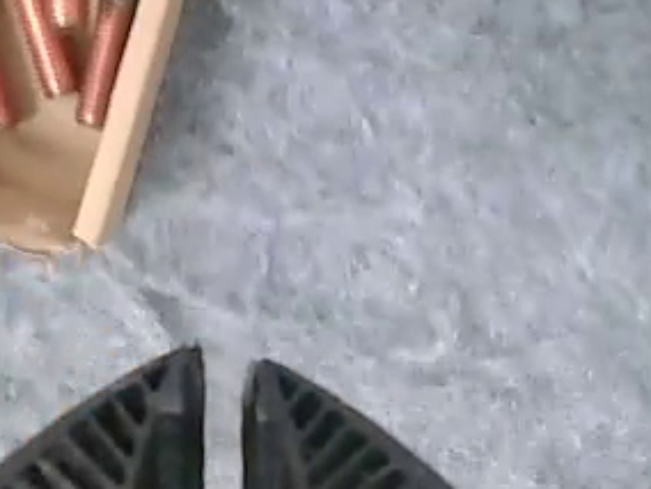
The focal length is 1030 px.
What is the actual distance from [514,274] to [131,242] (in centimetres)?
9.3

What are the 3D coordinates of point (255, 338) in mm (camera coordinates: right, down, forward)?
(-17, 23, 252)

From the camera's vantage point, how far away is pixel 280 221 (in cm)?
24.9

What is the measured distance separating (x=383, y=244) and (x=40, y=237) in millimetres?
81

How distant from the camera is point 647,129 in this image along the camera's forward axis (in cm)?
24.6

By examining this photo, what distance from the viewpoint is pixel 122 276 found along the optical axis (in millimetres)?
251

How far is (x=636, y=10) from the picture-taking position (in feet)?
0.796

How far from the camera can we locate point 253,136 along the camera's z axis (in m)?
0.247

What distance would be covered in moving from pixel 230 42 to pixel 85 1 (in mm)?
35

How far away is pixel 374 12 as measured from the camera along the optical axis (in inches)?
9.59

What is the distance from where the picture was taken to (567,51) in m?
0.244

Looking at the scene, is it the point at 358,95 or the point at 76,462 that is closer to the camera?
the point at 76,462

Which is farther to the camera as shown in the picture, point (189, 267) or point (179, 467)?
point (189, 267)

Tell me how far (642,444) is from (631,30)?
9.9 centimetres

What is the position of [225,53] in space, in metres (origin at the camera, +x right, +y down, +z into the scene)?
(-0.024, -0.045, 0.245)

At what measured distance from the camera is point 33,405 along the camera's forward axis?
0.255 m

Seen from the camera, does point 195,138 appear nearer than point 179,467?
No

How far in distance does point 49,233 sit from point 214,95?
2.05 inches

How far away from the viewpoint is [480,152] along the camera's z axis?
0.246 m

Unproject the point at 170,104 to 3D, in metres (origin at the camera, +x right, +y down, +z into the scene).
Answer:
(-0.037, -0.034, 0.246)
